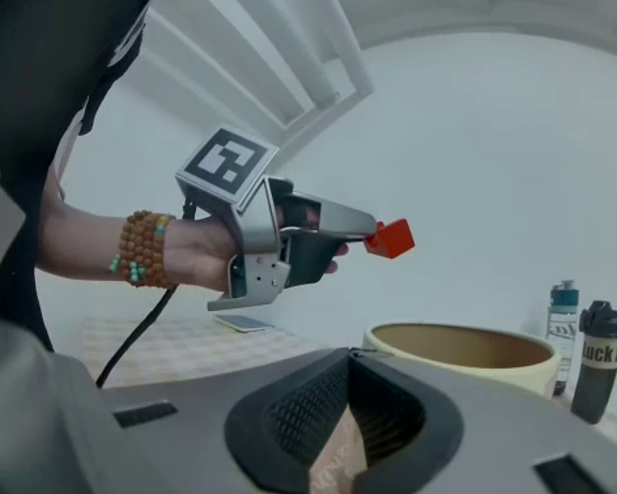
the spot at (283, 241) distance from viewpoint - 7.5 in
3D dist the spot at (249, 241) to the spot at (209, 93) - 39.1 in
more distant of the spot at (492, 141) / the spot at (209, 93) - the spot at (209, 93)
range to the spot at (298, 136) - 39.0 in
